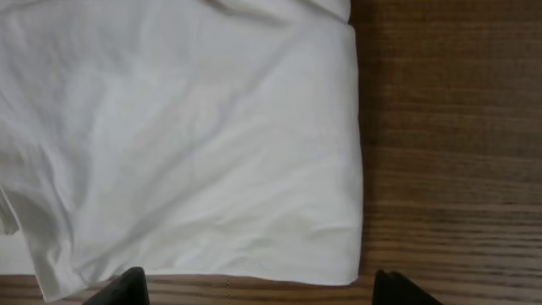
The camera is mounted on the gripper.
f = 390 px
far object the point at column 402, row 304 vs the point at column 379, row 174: The point at column 379, row 174.
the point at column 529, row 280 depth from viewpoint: 8.5 in.
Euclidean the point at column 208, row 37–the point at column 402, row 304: 6.4 in.
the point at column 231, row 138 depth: 8.4 in.
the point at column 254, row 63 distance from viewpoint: 7.9 in.
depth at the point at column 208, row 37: 7.8 in.
